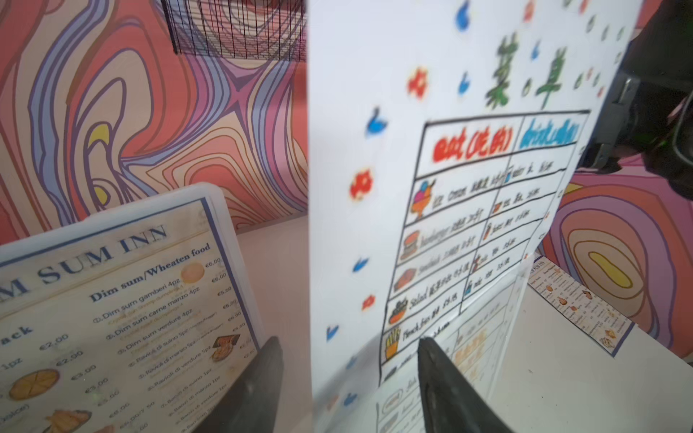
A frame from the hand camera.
* **the small menu at 128,316 forward separation from the jaw tips along the approach axis (meters):** 0.075
* **required lateral move for the small menu at 128,316:** left
